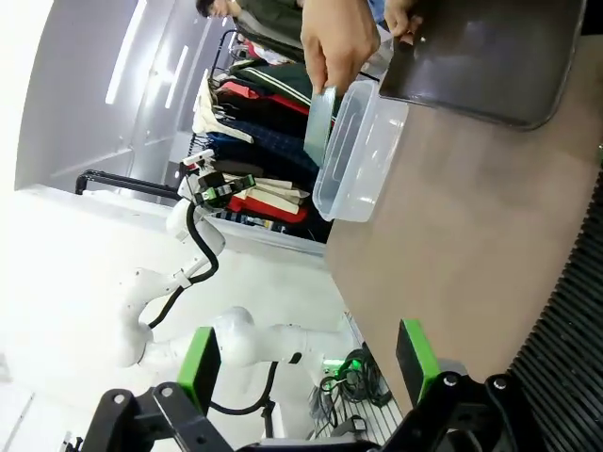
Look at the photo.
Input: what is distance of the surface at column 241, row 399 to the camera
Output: ~1.9 meters.
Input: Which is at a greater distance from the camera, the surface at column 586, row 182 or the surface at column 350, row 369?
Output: The surface at column 350, row 369.
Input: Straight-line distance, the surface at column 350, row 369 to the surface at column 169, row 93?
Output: ~5.3 meters.
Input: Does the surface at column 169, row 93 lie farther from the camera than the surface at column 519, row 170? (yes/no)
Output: Yes.
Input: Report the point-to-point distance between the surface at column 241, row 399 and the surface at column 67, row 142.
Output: ~2.3 meters.
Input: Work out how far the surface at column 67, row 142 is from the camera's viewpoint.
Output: ~2.2 meters.
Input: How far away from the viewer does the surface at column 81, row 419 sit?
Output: ~2.2 meters.
